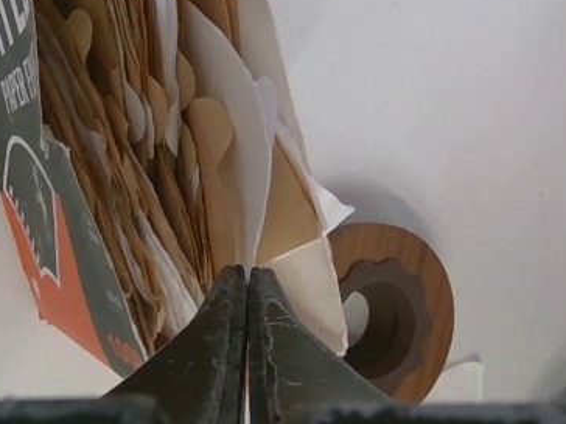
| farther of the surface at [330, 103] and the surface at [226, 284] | the surface at [330, 103] |
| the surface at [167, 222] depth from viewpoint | 0.162 m |
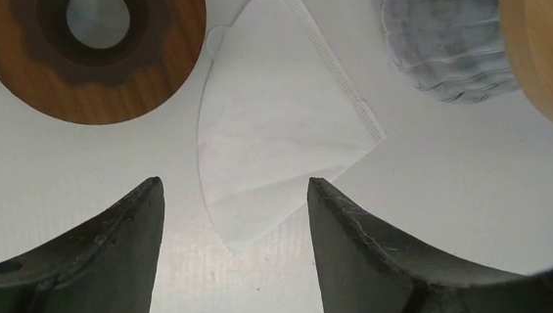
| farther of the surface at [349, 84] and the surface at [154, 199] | the surface at [349, 84] |
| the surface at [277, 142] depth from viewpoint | 0.243 m |
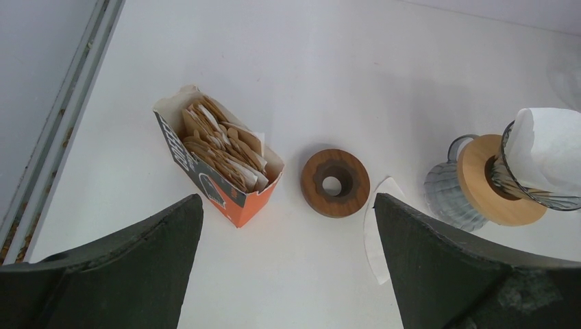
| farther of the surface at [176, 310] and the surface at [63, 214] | the surface at [63, 214] |
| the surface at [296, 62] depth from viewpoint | 0.511 m |
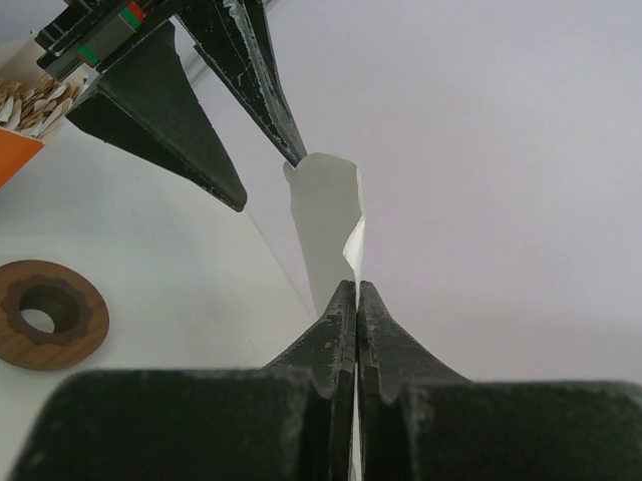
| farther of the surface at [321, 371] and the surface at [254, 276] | the surface at [254, 276] |
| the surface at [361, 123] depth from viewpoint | 0.696 m |
